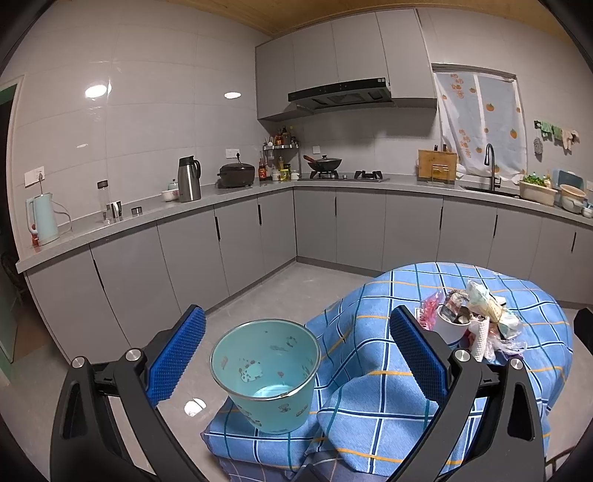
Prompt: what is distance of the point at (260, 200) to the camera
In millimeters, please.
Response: 1687 mm

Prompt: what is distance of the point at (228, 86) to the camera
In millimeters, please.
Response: 1805 mm

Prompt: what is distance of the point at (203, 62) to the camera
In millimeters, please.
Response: 1485 mm

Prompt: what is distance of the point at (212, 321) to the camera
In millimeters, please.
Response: 1415 mm

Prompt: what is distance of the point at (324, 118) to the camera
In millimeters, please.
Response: 2179 mm

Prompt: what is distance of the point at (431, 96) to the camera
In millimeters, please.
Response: 1282 mm

